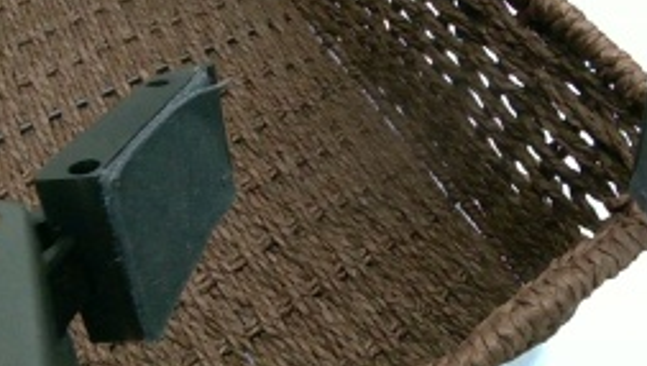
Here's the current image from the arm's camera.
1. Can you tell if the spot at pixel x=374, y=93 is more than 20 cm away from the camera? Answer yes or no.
yes
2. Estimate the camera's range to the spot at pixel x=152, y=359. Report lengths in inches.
8.2 in
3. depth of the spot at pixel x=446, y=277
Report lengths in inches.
8.5 in
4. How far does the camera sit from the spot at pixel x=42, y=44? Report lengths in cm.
27.7 cm
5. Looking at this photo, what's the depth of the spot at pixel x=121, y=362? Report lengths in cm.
20.8 cm
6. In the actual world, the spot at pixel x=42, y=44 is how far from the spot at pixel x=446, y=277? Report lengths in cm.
21.5 cm
